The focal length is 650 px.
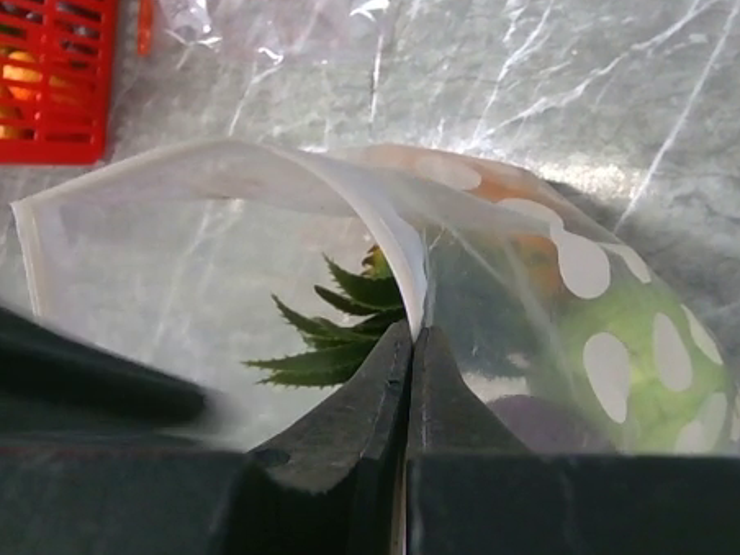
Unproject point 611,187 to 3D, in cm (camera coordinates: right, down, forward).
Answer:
(13.4, -5.0, 34.4)

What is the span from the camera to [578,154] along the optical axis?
1.161 feet

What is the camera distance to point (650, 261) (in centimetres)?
33.4

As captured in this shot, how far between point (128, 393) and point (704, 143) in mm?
296

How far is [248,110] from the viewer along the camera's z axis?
19.33 inches

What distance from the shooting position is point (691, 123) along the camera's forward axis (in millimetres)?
320

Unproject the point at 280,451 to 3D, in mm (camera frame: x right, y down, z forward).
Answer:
(-11, 21, 80)

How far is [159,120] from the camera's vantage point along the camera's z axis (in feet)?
1.787

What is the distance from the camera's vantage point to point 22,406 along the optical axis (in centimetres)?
14.3

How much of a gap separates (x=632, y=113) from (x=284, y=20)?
26.3 centimetres

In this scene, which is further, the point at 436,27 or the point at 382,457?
the point at 436,27

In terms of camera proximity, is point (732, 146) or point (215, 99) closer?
point (732, 146)

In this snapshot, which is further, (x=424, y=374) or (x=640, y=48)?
(x=640, y=48)

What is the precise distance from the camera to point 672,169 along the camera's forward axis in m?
0.326

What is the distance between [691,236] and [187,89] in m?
0.395

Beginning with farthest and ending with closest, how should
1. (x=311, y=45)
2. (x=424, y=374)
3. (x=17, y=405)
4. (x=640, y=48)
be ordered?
(x=311, y=45), (x=640, y=48), (x=17, y=405), (x=424, y=374)

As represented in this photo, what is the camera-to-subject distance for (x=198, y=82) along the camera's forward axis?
0.518 m

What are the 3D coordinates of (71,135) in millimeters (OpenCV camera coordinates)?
(-245, -118, 553)

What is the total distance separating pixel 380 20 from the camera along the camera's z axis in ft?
1.391

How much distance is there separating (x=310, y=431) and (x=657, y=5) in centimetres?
33.4

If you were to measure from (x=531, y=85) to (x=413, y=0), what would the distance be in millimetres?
103

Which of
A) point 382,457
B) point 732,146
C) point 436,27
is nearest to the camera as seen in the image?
point 382,457

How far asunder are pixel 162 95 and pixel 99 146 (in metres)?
0.077
